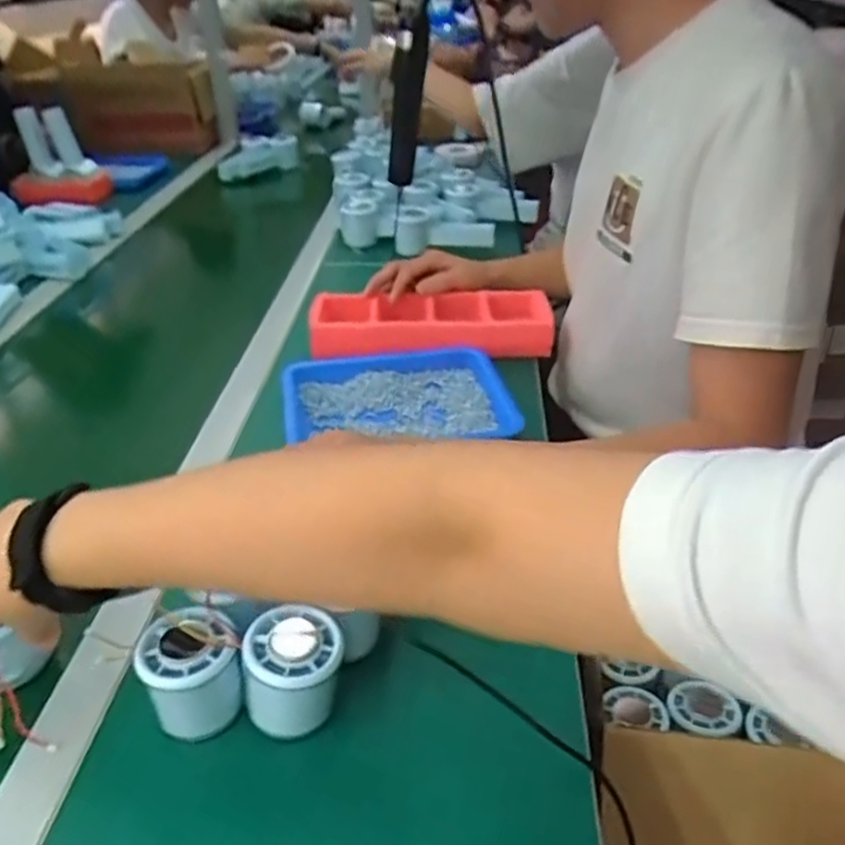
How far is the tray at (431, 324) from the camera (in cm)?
85.9
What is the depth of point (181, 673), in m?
0.411
